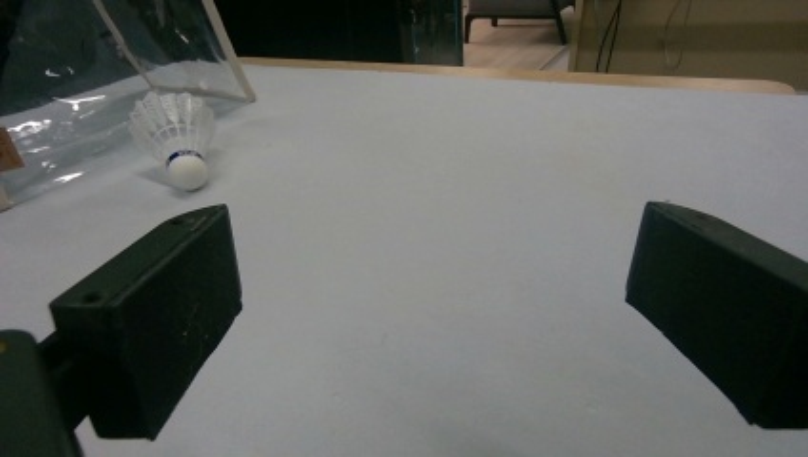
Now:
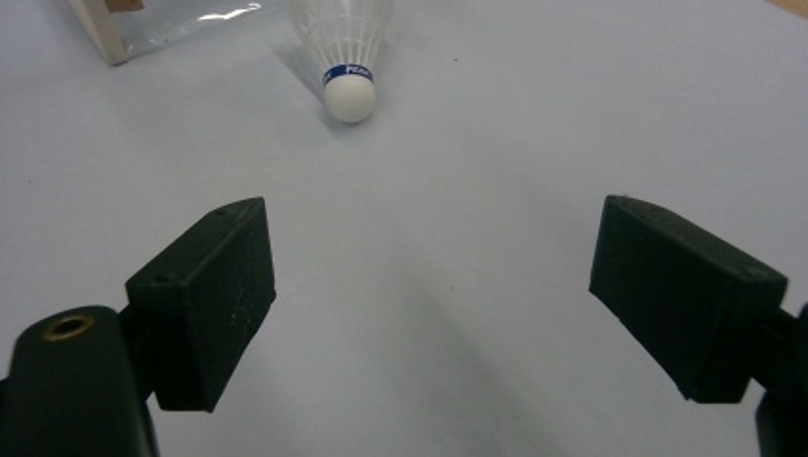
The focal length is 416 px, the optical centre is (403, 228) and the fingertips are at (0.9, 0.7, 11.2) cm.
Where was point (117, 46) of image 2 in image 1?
[2, 196]
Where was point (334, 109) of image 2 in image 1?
[176, 181]
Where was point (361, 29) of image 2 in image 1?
[187, 130]
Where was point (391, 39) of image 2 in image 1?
[220, 146]
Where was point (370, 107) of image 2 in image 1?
[205, 176]
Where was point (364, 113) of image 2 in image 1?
[200, 180]
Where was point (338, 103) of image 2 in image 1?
[177, 175]
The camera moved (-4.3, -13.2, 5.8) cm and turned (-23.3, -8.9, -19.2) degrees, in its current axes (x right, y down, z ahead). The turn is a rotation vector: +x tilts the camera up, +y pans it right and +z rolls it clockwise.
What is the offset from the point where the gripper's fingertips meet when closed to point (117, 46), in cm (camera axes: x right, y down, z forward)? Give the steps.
Match in image 1: (2, 196)
Lens distortion: small
With the camera's turn undone = (2, 196) rotated by (23.3, 8.9, 19.2) degrees = (114, -105)
Shift in y = -105 - 46 = -151 px
Pixels from centre = -105 - 228 = -333 px
Depth = (focal length * move down - pixels from centre * move ahead) / shift = (416 * (-13.2) - (-333) * 5.8) / (-151) = (-5491.2 - (-1931.4)) / (-151) = -3559.8 / (-151) = 23.6 cm
Right of the camera ~ -16.4 cm
Down from the camera ~ -10.4 cm
From the fingertips = (right, down, depth) - fingertips = (-16.4, -10.4, 23.6) - (0.9, 0.7, 11.2) = (-17.3, -11.1, 12.4) cm
Would closing now pinch that exact spot? no
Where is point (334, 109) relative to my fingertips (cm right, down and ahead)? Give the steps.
Match in image 1: (176, 181)
Lens distortion: small
With the camera's turn undone = (176, 181) rotated by (23.3, 8.9, 19.2) degrees = (282, -70)
Shift in y = -70 - 109 = -179 px
Pixels from centre = -70 - 228 = -298 px
Depth = (focal length * move down - pixels from centre * move ahead) / shift = (416 * (-13.2) - (-298) * 5.8) / (-179) = (-5491.2 - (-1728.4)) / (-179) = -3762.8 / (-179) = 21.0 cm
Right of the camera = (x - centre x) * depth / focal length = (334 - 403) * 21.0 / 416 = -3.5 cm
Down from the camera = (y - centre y) * depth / focal length = (109 - 228) * 21.0 / 416 = -6.0 cm
From the fingertips = (right, down, depth) - fingertips = (-3.5, -6.0, 21.0) - (0.9, 0.7, 11.2) = (-4.4, -6.7, 9.8) cm
Would closing now pinch that exact spot? no
